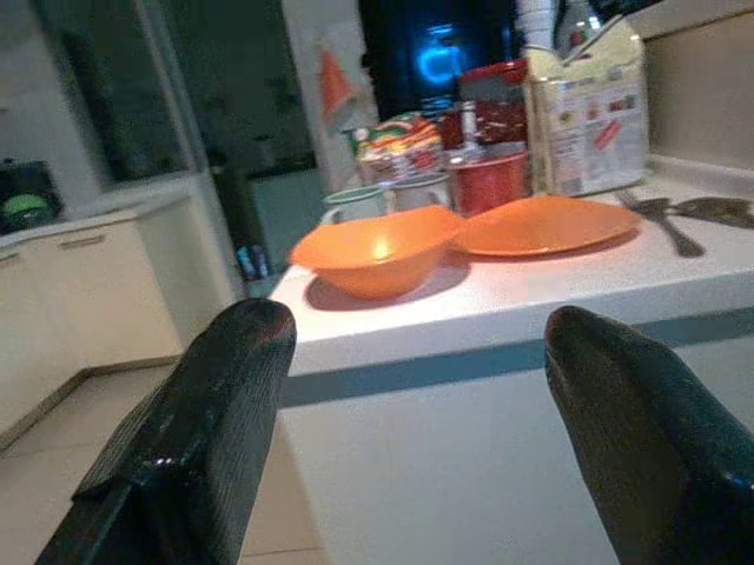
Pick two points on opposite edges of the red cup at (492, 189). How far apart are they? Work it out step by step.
Real size ≈ 6.9 cm
Opposite edges: (487, 160), (496, 206)
Size in pixels = sqrt((496 - 487)^2 + (206 - 160)^2) = 47 px
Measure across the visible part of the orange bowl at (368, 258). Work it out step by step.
Real size ≈ 12.8 cm
Opposite edges: (312, 269), (450, 244)
Size in pixels = sqrt((450 - 312)^2 + (269 - 244)^2) = 140 px
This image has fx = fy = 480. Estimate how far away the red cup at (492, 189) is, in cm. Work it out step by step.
Depth = focal length * real size / size in pixels = 480 * 6.9 / 47 = 70.5 cm
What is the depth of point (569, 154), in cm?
67.7
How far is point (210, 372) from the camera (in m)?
0.070
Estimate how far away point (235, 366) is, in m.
0.072
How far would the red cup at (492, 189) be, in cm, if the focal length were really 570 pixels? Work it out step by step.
Depth = focal length * real size / size in pixels = 570 * 6.9 / 47 = 83.7 cm
